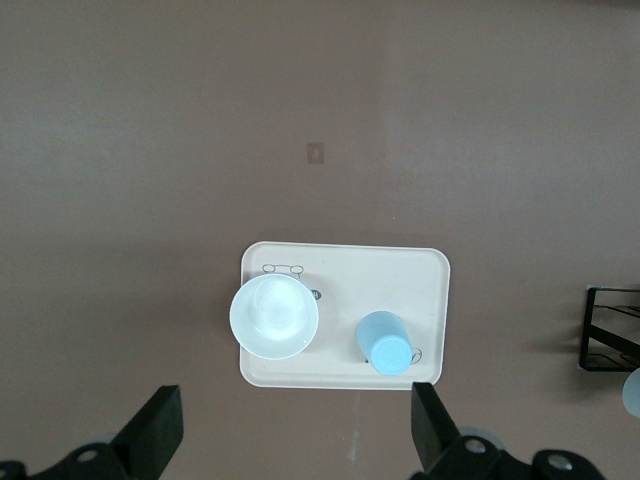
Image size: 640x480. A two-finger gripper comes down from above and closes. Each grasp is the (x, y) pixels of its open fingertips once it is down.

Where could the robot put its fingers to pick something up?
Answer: [[359, 357], [413, 329]]

